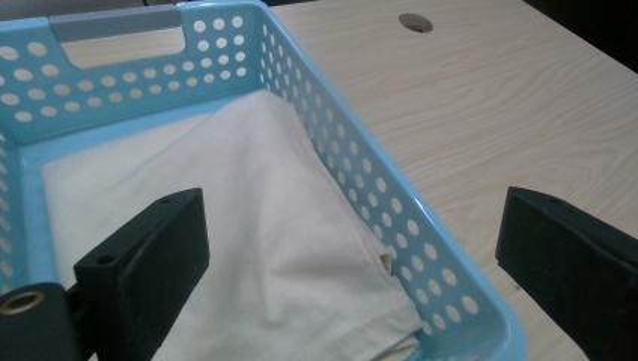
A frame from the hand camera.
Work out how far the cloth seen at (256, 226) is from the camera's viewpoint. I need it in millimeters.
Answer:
Around 206 millimetres.
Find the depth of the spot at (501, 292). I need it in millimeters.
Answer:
Around 237 millimetres.
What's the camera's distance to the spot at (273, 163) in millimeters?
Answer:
Around 232 millimetres.
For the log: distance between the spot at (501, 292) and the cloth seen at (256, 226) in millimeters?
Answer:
Around 183 millimetres.
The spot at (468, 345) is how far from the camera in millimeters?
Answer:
Around 156 millimetres.
